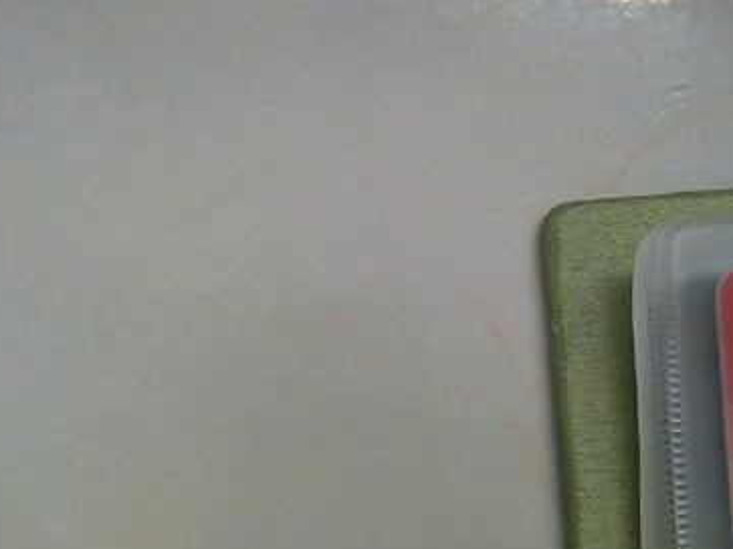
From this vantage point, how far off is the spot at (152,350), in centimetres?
10.2
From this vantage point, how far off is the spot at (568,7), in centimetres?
11.3
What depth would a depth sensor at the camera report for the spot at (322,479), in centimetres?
10.1
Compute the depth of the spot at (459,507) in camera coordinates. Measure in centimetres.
10.2
